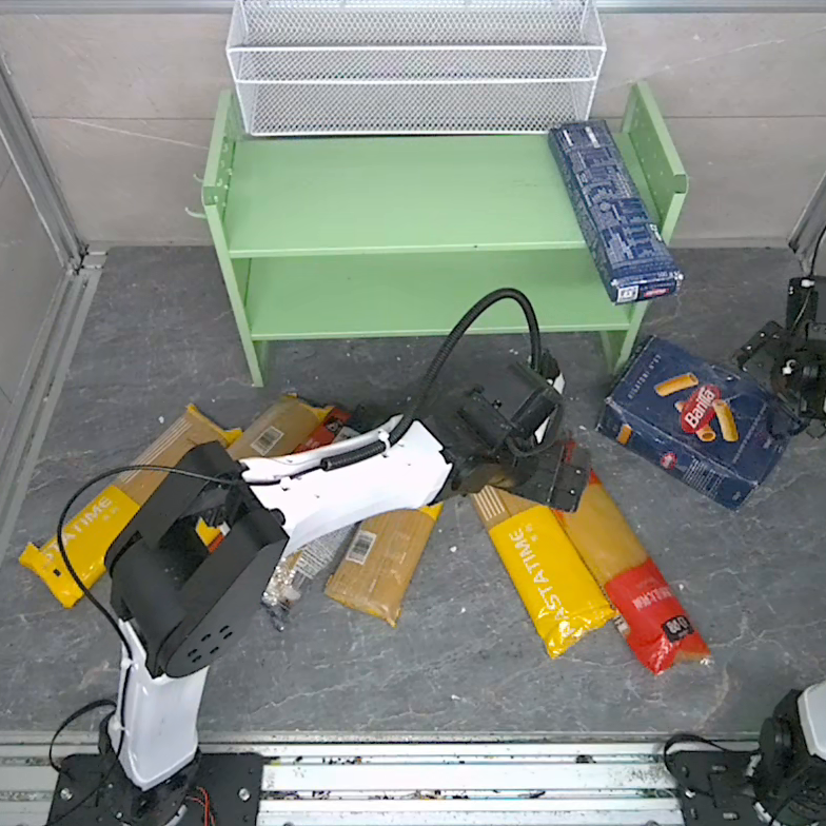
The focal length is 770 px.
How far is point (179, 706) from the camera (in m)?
0.585
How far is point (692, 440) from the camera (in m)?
0.942
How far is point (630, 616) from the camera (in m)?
0.835
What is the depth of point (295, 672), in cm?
82.8
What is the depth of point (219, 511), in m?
0.533
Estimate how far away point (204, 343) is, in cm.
111.4
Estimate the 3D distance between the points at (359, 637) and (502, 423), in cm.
34.1
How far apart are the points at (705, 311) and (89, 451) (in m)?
0.894
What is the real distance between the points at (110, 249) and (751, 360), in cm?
95.3
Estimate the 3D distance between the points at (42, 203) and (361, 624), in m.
0.782
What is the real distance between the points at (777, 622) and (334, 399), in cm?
59.4
